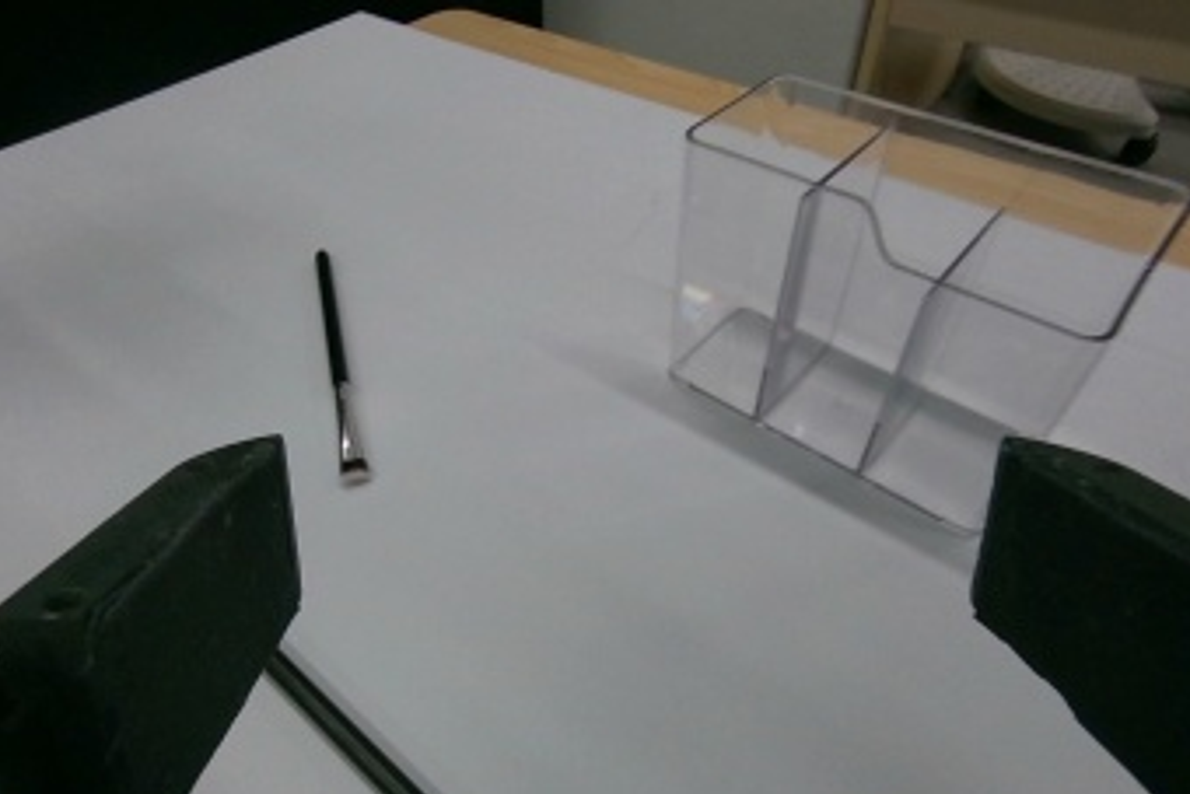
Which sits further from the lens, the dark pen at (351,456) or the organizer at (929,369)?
Looks like the dark pen.
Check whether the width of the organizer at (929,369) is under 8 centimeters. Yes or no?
no
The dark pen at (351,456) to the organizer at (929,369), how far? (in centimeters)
Somewhere around 19.3 centimeters.
